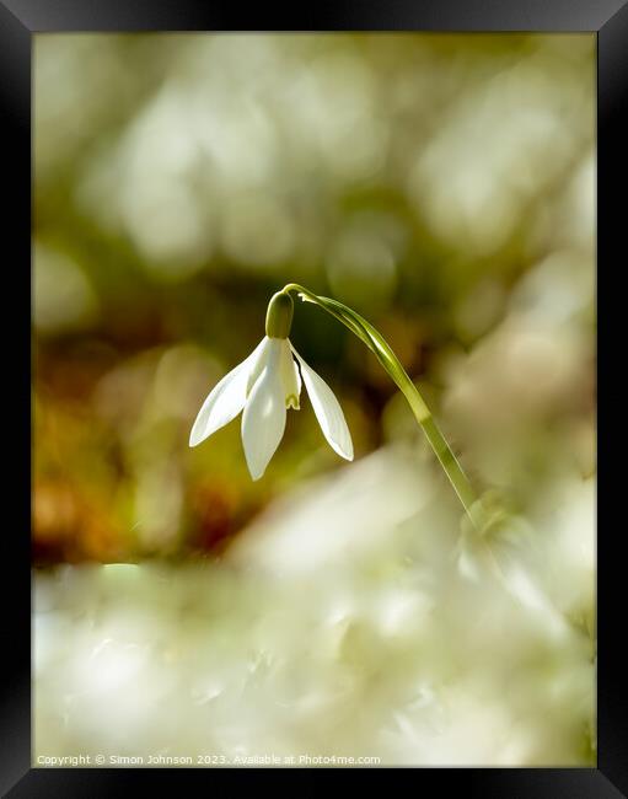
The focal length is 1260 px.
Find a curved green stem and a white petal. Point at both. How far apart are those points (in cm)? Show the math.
Curved green stem: pixel (406, 389), depth ~ 20.1 cm
White petal: pixel (264, 413), depth ~ 19.3 cm
Gap in the image plane ~ 2.2 cm
Depth gap = 20.1 - 19.3 = 0.8 cm
Distance = sqrt(gap in the image plane**2 + depth gap**2) = sqrt(2.2**2 + 0.8**2) = 2.3 cm
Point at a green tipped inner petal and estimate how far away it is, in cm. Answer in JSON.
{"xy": [289, 376], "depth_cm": 19.6}
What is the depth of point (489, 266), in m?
0.201
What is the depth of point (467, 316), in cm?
20.1
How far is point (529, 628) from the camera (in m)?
0.201
